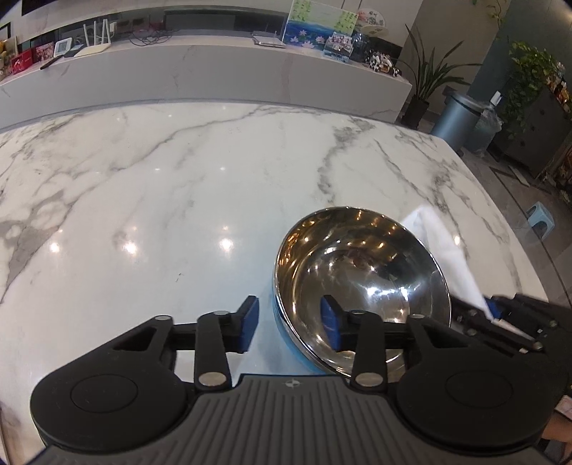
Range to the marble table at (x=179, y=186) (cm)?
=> 26.3 cm
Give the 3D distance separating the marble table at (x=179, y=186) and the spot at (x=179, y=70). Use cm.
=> 112.5 cm
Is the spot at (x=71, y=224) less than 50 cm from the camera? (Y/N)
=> Y
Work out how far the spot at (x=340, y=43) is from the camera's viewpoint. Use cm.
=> 114.5 cm
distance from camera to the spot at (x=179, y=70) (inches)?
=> 39.5 in
